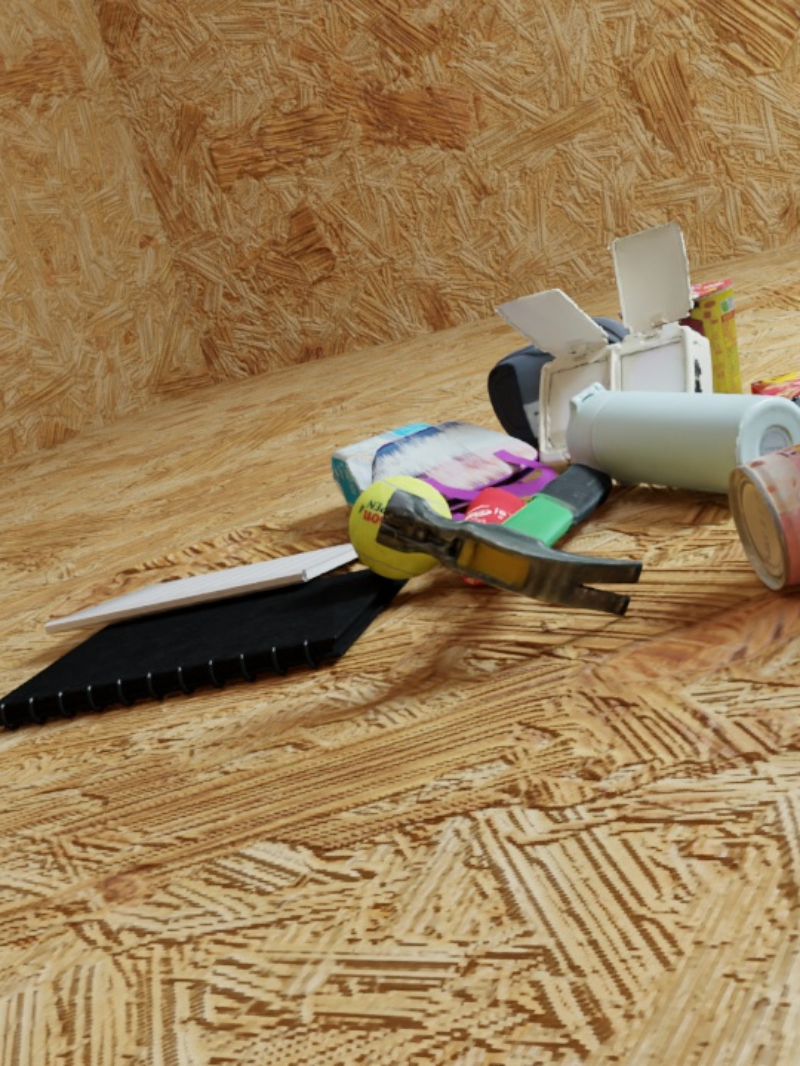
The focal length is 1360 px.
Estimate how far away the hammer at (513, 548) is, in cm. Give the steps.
Edge pixels: (352, 517), (642, 565)
Physical size parallel to the image plane ~ 17.7 cm
Size in pixels = sqrt((642 - 352)**2 + (565 - 517)**2) = 294 px
Depth = focal length * physical size / size in pixels = 1360 * 17.7 / 294 = 81.9 cm
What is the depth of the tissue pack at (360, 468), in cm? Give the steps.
Edge pixels: (345, 501), (425, 422)
Physical size parallel to the image plane ~ 9.7 cm
Size in pixels = sqrt((425 - 345)**2 + (501 - 422)**2) = 112 px
Depth = focal length * physical size / size in pixels = 1360 * 9.7 / 112 = 117.8 cm
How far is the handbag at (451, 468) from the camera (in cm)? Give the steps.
Edge pixels: (371, 467), (552, 476)
Physical size parallel to the image plane ~ 13.7 cm
Size in pixels = sqrt((552 - 371)**2 + (476 - 467)**2) = 181 px
Depth = focal length * physical size / size in pixels = 1360 * 13.7 / 181 = 102.9 cm
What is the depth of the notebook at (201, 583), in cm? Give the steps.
Edge pixels: (47, 622), (356, 555)
Physical size parallel to the image plane ~ 23.3 cm
Size in pixels = sqrt((356 - 47)**2 + (622 - 555)**2) = 316 px
Depth = focal length * physical size / size in pixels = 1360 * 23.3 / 316 = 100.3 cm
